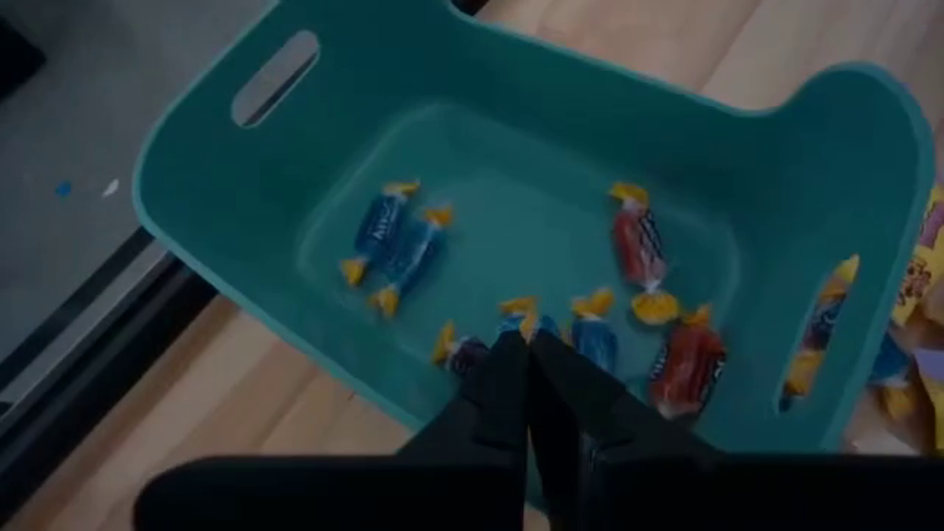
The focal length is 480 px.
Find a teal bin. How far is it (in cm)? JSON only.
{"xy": [437, 101], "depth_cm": 23.5}
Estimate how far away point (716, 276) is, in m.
0.18
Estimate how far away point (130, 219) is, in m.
1.33
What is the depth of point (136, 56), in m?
1.62
